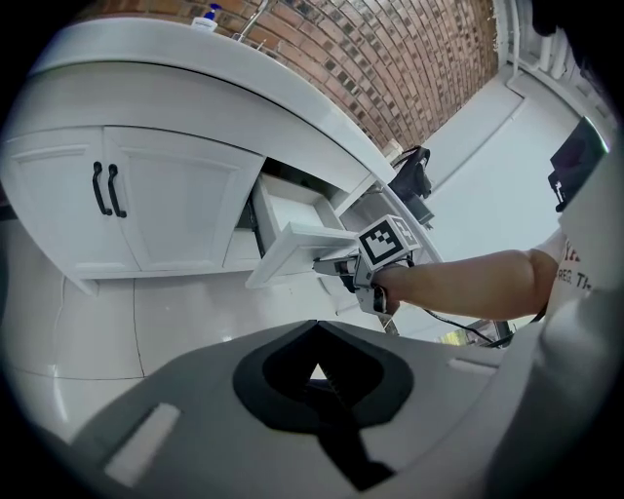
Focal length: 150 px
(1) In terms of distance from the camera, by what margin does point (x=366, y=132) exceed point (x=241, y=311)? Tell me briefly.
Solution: The extra depth of point (x=366, y=132) over point (x=241, y=311) is 0.133 metres.
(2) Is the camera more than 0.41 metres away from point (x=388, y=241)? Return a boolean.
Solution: false
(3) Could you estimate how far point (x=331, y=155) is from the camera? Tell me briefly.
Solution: The distance from the camera to point (x=331, y=155) is 0.307 metres.
